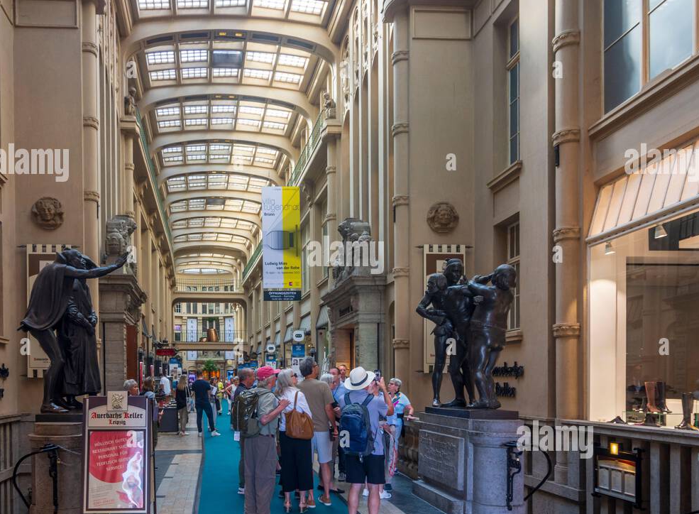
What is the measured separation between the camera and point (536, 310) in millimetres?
13686

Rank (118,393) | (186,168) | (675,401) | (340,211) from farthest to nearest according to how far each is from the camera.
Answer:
1. (186,168)
2. (340,211)
3. (675,401)
4. (118,393)

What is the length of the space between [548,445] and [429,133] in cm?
815

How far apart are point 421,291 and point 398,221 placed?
163 centimetres

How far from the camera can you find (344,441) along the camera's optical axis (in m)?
8.47

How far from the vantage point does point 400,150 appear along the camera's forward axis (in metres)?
18.8

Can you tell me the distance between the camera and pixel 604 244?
12197mm

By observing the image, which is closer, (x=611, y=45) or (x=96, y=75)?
(x=611, y=45)

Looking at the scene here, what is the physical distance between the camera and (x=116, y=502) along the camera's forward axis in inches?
313

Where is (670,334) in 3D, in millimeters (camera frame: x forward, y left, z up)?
(11091, -4285, -1027)

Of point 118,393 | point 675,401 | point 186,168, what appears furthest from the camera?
point 186,168

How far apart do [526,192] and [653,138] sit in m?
3.74

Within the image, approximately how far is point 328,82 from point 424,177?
47.3 ft

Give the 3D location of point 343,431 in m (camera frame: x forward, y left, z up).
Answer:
(8.50, 0.07, -1.79)

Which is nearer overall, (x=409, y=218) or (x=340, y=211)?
(x=409, y=218)

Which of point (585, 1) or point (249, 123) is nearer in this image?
point (585, 1)

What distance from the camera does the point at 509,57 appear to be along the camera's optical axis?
665 inches

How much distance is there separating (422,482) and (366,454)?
11.4ft

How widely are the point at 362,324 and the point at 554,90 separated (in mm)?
9451

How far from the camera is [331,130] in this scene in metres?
29.2

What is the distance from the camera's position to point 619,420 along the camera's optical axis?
11.2m

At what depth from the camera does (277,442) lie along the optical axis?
33.9ft

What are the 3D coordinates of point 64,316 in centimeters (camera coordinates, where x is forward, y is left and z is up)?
(911, 313, -66)
